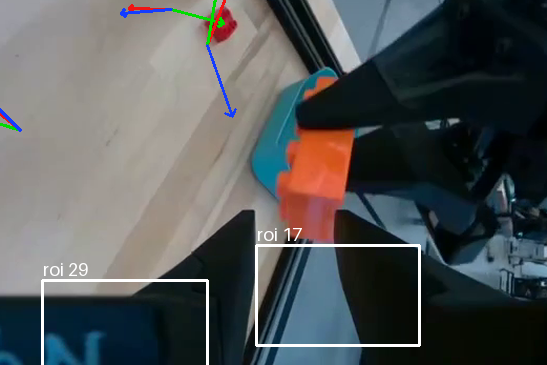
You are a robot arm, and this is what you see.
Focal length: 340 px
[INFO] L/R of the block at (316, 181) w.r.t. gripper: Right
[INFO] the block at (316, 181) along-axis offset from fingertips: 15 millimetres
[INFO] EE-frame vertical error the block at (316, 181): Up: 12 millimetres
